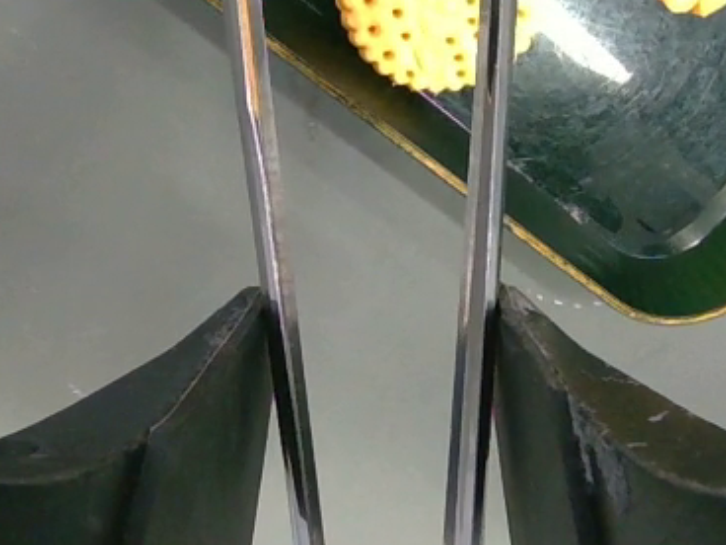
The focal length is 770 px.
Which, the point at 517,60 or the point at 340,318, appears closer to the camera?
the point at 517,60

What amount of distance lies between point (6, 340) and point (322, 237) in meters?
0.096

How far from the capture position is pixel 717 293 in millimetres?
210

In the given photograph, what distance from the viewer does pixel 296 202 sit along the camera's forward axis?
21.0 cm

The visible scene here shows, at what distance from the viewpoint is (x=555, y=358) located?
0.106 metres

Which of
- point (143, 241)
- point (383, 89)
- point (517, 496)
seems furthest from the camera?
point (143, 241)

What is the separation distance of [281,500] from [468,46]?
162 mm

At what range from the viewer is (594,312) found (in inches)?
9.26

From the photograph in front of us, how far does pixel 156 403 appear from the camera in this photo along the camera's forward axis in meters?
0.092

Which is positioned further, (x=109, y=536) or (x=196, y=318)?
(x=196, y=318)

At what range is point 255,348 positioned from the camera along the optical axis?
0.129m

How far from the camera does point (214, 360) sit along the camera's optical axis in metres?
0.107

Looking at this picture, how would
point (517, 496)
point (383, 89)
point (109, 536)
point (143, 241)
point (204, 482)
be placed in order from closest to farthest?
point (109, 536) → point (204, 482) → point (517, 496) → point (383, 89) → point (143, 241)

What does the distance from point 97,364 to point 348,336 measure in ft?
0.244

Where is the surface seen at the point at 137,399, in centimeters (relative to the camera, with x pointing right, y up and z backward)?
(-2.7, -1.5, -9.4)

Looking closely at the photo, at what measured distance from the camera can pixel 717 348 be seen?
0.803 ft

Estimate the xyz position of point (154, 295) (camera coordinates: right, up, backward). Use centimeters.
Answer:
(-5.9, -0.6, -22.1)

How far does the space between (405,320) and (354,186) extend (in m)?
0.046

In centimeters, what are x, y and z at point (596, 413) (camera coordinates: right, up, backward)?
(2.6, -1.6, -8.7)

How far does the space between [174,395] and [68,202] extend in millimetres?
129

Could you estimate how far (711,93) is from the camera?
0.654 feet

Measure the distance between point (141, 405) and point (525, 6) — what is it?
0.424ft

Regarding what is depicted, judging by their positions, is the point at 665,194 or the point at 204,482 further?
the point at 665,194
